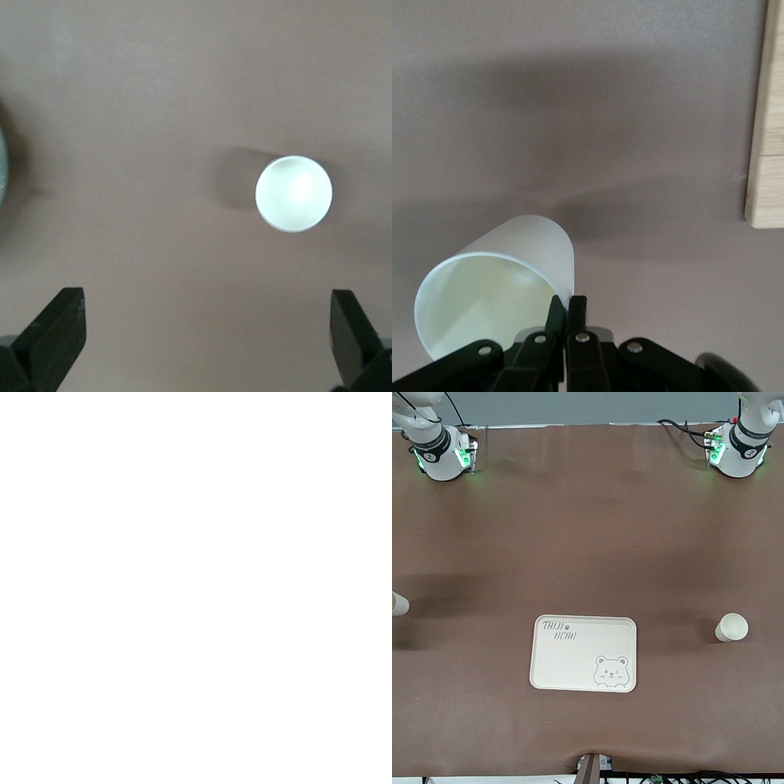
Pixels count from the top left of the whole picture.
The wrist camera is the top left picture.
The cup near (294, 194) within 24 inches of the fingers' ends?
Yep.
